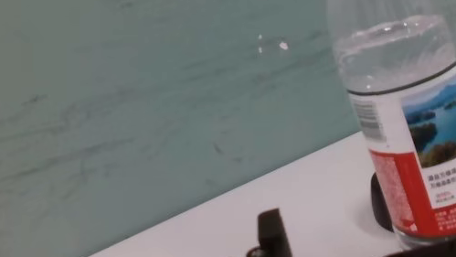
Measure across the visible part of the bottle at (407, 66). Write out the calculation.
Physical size ≈ 6.0 cm
Opposite edges: (344, 85), (454, 54)
Size in the image = √((454 - 344)² + (85 - 54)²) = 114 px
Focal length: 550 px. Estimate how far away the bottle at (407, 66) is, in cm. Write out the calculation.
Depth = focal length · physical size / size in the image = 550 · 6.0 / 114 = 28.9 cm
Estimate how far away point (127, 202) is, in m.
0.558
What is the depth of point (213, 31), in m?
0.565
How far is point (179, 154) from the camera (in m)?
0.569
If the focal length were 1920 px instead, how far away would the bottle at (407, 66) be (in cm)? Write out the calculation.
Depth = focal length · physical size / size in the image = 1920 · 6.0 / 114 = 101.1 cm
